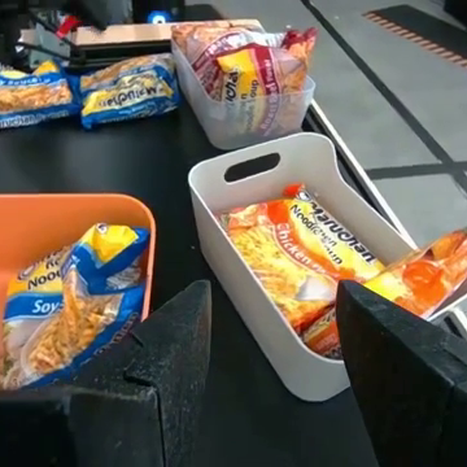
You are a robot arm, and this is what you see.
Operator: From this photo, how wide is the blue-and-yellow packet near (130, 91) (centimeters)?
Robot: 11.4
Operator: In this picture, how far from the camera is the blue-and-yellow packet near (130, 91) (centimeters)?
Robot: 51.2
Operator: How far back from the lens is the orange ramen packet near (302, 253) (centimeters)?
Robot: 33.9
